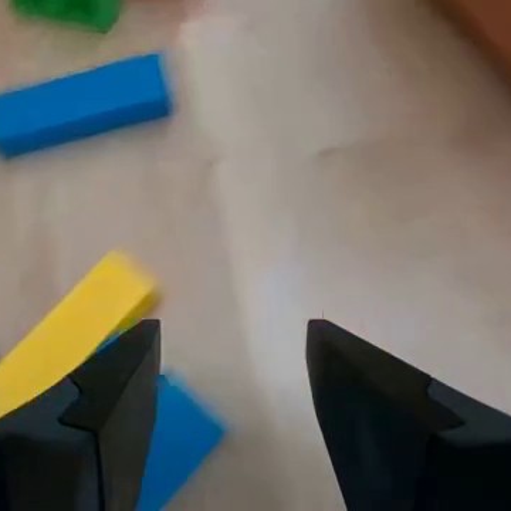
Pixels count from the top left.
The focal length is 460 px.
Taken left-right from the claw, the yellow block near (110, 300) is located 1.6 inches to the left.
The Euclidean distance from the gripper fingertips to the blue block near (107, 98) is 5.9 inches.
Along the gripper's pointing direction, the yellow block near (110, 300) lies ahead of the fingertips by 2.5 inches.
